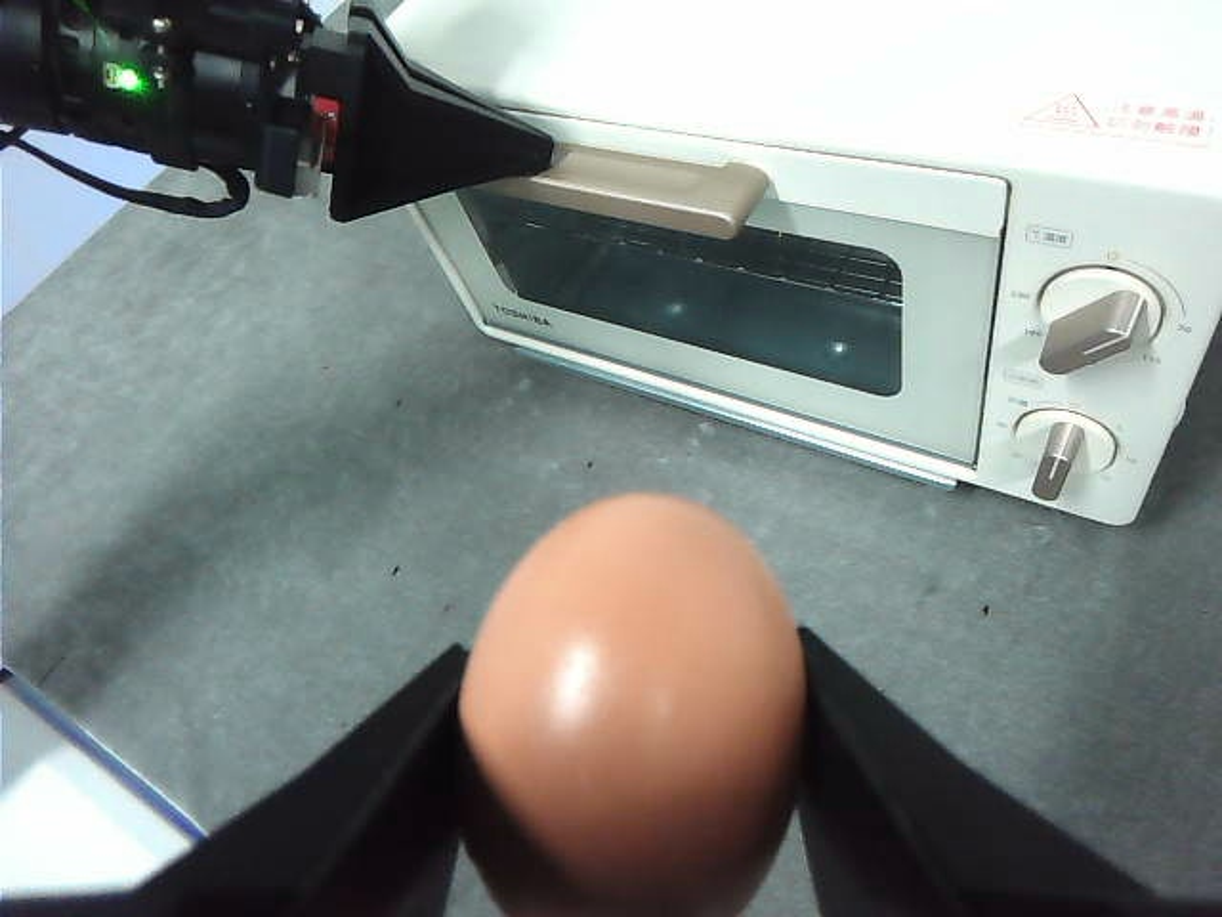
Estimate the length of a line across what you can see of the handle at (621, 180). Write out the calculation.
Real size ≈ 2.6 cm
Endpoints: (615, 217), (627, 153)
Size in the image = √((627 − 615)² + (217 − 153)²) = 65 px
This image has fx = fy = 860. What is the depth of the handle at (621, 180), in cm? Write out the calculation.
Depth = focal length × real size ÷ size in the image = 860 × 2.6 ÷ 65 = 34.4 cm
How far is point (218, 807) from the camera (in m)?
0.427
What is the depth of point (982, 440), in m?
0.366
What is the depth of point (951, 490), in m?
0.408
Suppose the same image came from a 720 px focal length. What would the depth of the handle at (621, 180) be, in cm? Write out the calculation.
Depth = focal length × real size ÷ size in the image = 720 × 2.6 ÷ 65 = 28.8 cm
